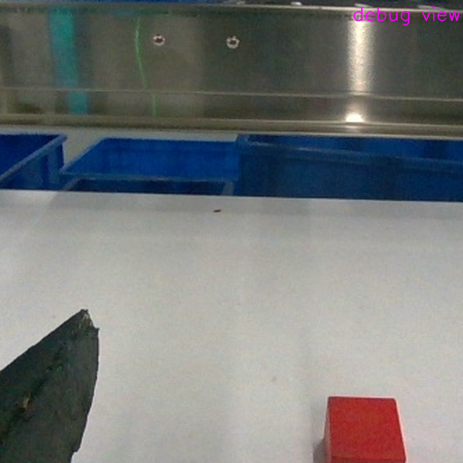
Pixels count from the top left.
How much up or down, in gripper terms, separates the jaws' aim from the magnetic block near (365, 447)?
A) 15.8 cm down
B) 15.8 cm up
A
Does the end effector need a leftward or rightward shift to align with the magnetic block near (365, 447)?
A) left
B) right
B
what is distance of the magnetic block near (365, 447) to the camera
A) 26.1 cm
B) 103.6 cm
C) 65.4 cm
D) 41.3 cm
A
